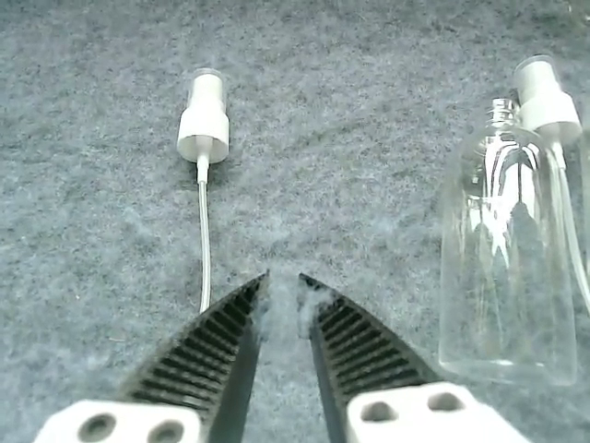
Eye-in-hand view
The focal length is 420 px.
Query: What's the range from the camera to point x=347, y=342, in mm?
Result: The camera is 100 mm from point x=347, y=342.
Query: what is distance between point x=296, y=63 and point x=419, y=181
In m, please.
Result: Somewhere around 0.094 m.
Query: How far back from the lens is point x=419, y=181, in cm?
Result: I'd estimate 19.2 cm.
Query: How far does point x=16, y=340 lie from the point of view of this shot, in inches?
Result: 6.7 in.
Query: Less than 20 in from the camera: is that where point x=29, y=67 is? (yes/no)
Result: yes
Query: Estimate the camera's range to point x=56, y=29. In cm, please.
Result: Maybe 24.7 cm.
